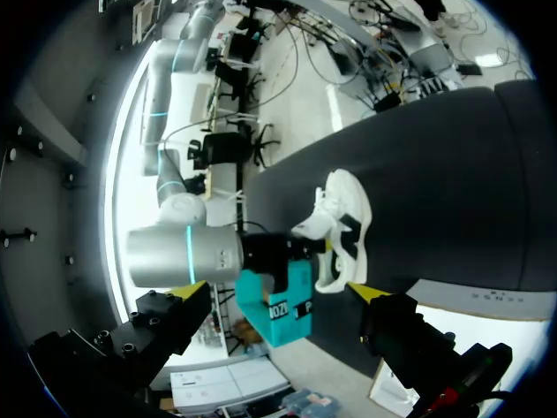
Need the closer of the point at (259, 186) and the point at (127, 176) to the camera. The point at (259, 186)
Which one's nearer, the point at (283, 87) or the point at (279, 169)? The point at (279, 169)
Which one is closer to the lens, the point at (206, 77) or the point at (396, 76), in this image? The point at (396, 76)
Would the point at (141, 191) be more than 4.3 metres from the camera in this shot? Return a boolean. False
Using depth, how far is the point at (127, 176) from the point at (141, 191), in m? 0.4 metres
